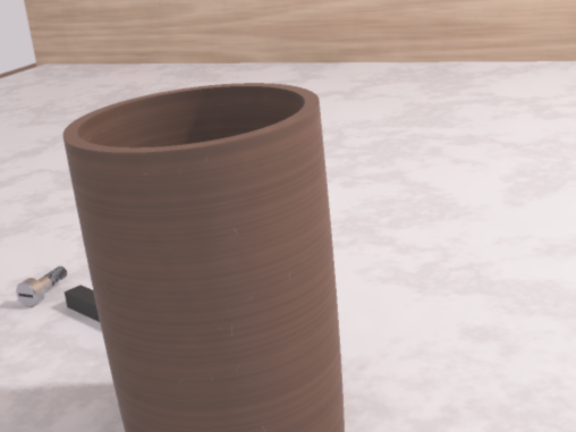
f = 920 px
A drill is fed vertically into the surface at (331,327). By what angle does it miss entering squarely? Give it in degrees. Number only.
89

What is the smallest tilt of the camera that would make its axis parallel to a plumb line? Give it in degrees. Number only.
70

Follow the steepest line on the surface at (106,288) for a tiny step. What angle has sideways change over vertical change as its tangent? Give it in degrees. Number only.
1

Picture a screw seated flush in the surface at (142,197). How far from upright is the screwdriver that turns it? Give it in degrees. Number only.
90

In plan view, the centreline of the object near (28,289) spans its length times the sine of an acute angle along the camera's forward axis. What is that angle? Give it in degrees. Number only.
65

